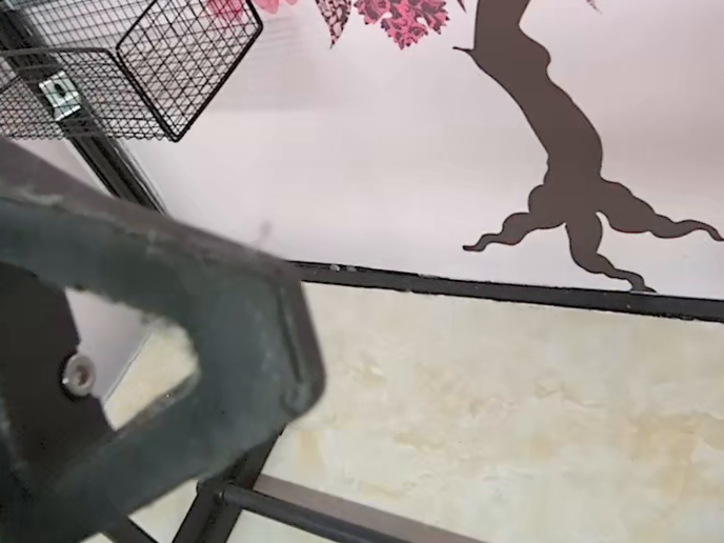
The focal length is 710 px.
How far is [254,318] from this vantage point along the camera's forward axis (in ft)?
0.285

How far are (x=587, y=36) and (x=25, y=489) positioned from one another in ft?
1.780

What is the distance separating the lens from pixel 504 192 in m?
0.709

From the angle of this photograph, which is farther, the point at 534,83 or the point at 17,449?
the point at 534,83

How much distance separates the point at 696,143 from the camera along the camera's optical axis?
587 mm

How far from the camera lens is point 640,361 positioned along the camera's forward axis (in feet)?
2.118

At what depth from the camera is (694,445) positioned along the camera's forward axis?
0.583 meters

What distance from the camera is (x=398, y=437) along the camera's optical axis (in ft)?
2.279

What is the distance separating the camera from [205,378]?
93 mm

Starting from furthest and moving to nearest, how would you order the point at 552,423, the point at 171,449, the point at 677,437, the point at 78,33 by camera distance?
the point at 78,33 → the point at 552,423 → the point at 677,437 → the point at 171,449

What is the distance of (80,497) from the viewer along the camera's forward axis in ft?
0.364

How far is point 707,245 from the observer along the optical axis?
65.4 centimetres

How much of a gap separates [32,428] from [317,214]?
0.753 m

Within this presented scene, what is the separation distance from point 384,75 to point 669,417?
37.8 cm

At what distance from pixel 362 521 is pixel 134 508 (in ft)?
1.882

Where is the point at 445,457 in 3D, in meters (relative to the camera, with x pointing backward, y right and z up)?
(-0.662, 0.076, -0.157)

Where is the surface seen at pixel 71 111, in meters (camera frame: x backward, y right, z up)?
(-0.673, -0.283, 0.147)

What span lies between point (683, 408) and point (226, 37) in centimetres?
52.7

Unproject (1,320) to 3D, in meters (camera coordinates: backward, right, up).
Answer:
(-0.112, -0.057, -0.007)

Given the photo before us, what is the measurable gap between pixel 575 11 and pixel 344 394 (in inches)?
16.38

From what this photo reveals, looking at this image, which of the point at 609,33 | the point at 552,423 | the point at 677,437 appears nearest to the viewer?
the point at 609,33

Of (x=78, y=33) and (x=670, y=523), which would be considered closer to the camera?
(x=670, y=523)

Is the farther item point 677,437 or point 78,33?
point 78,33
